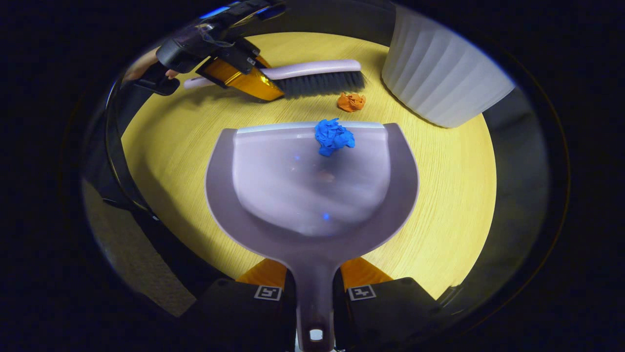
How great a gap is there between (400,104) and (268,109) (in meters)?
0.221

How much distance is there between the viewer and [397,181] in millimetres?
149

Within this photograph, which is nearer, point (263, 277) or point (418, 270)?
point (263, 277)

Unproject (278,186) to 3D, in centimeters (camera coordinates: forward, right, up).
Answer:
(16.6, -3.8, -0.8)

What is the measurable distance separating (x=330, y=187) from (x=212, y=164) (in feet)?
0.417

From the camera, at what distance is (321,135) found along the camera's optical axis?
167mm

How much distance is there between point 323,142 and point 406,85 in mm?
170

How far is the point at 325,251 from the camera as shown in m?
0.122

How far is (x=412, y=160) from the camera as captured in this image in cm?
13.3

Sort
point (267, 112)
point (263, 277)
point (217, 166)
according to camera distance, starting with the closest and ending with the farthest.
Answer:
point (263, 277) → point (217, 166) → point (267, 112)

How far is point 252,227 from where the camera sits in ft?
0.457

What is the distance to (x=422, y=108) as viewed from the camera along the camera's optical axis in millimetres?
174

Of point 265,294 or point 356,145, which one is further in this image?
point 356,145

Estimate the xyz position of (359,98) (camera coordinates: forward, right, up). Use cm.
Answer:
(19.8, 6.9, 13.9)

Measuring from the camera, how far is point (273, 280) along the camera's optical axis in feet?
0.269

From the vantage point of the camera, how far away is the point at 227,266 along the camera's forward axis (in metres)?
0.161
